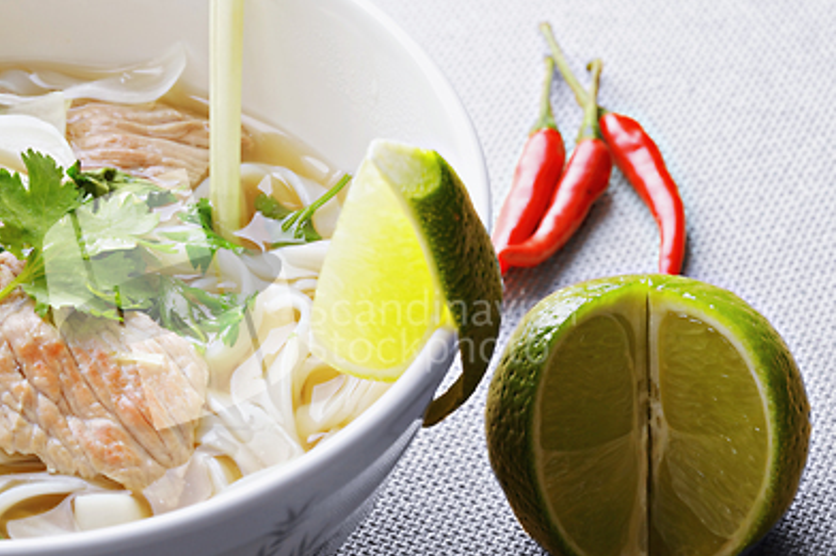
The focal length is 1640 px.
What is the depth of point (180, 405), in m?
0.268
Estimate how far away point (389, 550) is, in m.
0.287
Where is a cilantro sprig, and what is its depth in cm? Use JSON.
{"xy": [109, 248], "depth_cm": 27.0}
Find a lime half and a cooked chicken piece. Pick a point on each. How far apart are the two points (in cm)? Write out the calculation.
Lime half: pixel (647, 424), depth: about 27.8 cm
Cooked chicken piece: pixel (88, 390), depth: about 26.7 cm
Gap in the image plane: about 9.4 cm
Depth gap = 27.8 - 26.7 = 1.1 cm
Total distance = sqrt(gap in the image plane^2 + depth gap^2) = sqrt(9.4^2 + 1.1^2) = 9.5 cm
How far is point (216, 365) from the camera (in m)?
0.279
